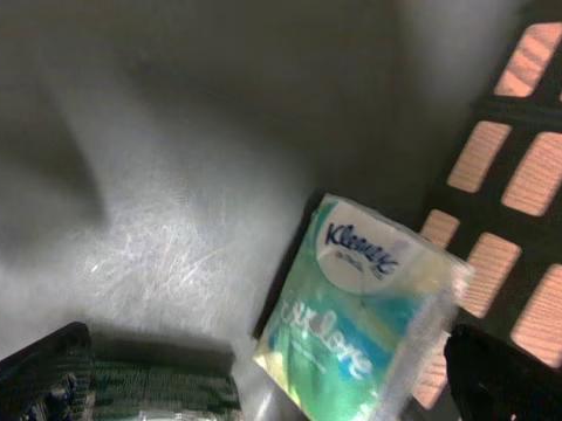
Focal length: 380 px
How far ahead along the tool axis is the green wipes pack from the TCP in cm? 2.3cm.
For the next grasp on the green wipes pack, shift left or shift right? Right.
